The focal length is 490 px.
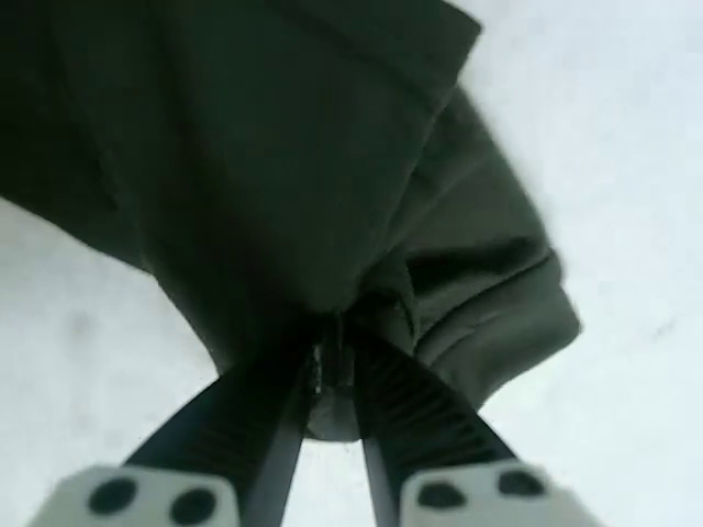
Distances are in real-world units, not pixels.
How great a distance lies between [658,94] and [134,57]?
137mm

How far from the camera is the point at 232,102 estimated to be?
0.127 meters

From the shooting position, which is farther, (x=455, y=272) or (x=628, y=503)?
(x=628, y=503)

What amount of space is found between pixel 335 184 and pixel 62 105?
0.237ft

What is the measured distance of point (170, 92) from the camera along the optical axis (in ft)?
0.415

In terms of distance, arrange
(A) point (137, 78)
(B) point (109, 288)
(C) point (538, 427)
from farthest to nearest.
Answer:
(C) point (538, 427)
(B) point (109, 288)
(A) point (137, 78)

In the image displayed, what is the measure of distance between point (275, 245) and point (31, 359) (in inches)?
3.53

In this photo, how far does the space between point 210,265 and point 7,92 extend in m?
0.066

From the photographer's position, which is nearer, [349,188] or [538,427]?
[349,188]

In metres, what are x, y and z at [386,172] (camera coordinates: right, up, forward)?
(0.006, 0.024, 0.132)

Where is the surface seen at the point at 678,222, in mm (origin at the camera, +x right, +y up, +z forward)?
(93, 12, 147)

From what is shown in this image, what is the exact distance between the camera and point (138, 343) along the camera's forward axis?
15.5cm

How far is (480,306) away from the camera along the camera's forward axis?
0.480ft

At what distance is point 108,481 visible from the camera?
7.3 centimetres

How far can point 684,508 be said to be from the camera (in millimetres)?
191

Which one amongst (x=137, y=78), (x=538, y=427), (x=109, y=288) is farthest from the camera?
(x=538, y=427)

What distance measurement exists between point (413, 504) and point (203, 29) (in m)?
0.114

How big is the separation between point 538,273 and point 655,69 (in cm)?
6.2

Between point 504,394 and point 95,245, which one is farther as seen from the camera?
point 504,394

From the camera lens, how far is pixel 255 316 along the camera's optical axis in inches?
5.51

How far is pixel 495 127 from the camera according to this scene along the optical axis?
13.4 cm

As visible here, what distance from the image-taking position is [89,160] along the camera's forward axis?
0.430 ft

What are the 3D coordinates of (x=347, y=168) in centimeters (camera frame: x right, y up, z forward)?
(-0.4, 2.6, 13.2)
